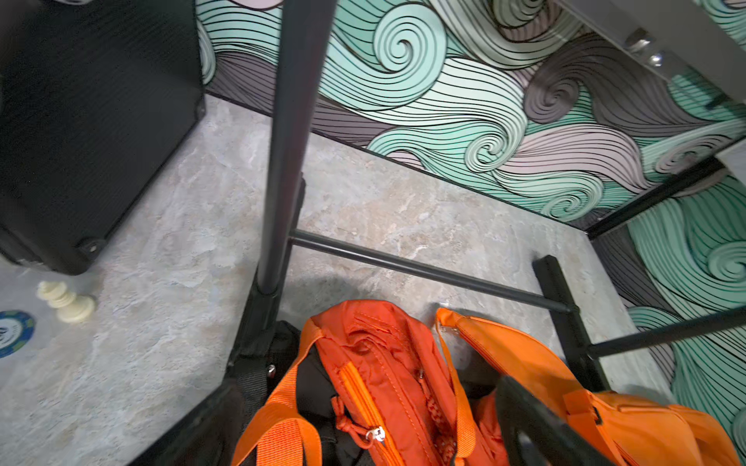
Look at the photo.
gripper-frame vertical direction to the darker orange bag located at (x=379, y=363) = down
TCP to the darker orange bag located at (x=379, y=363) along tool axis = 13cm
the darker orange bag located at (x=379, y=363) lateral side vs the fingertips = right
